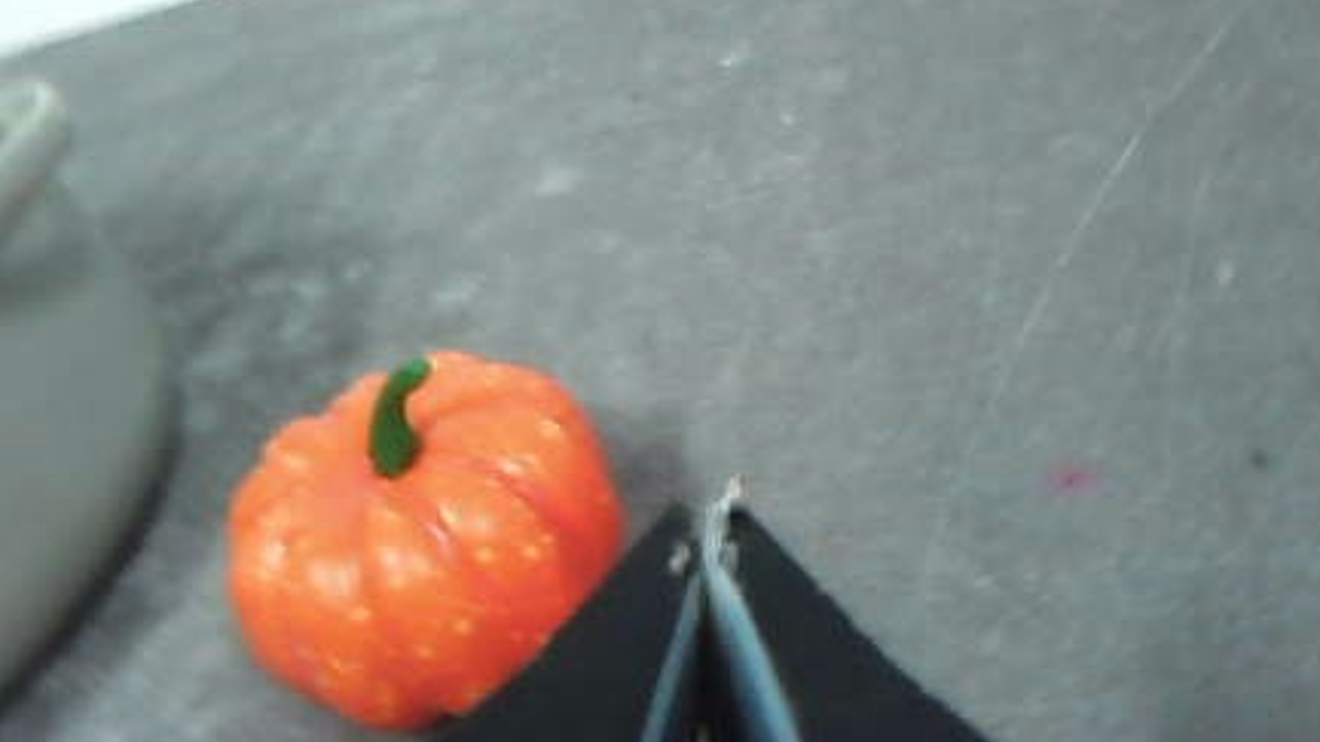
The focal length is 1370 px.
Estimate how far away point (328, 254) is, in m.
0.49
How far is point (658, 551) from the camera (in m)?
0.12
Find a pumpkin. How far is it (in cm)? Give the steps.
Pixel: (423, 541)
Edges: (248, 649), (594, 431)
Size in the image = sqrt((594 - 248)**2 + (649 - 431)**2) = 409 px
True size ~ 8.2 cm
Depth = focal length * true size / size in the image = 1370 * 8.2 / 409 = 27.5 cm
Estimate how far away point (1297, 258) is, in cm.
32.3
